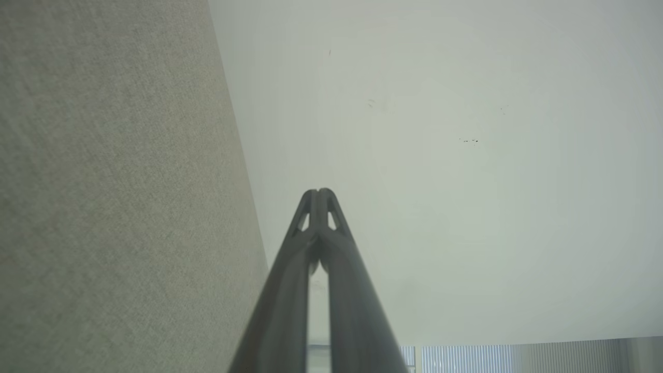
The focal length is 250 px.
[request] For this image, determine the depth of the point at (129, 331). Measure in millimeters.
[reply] Maybe 164 mm.
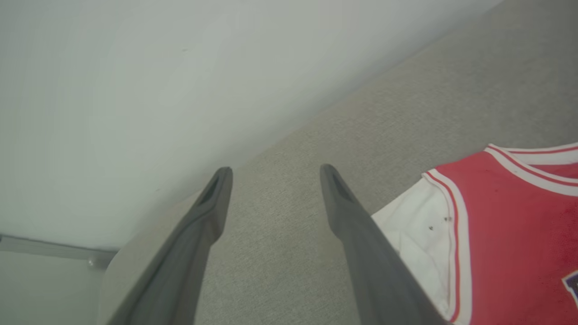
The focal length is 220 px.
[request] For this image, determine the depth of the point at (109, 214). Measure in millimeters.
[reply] Maybe 522 mm.
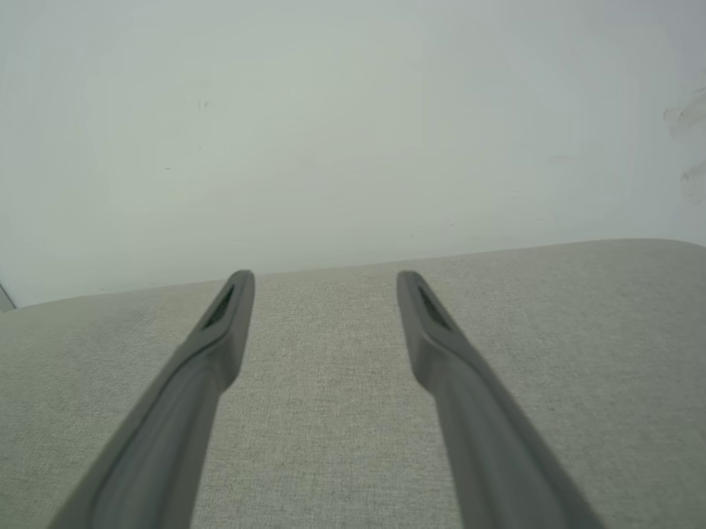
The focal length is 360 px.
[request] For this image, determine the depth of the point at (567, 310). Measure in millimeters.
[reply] Maybe 344 mm.
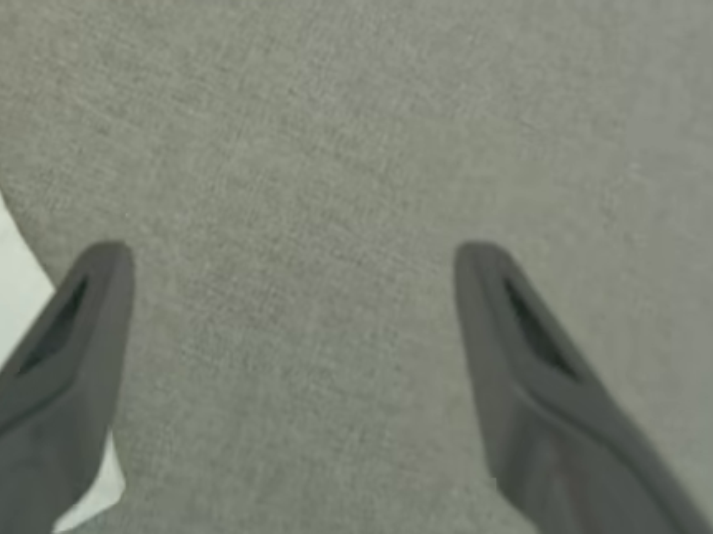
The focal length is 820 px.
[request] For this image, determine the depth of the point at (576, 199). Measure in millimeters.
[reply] Maybe 286 mm.
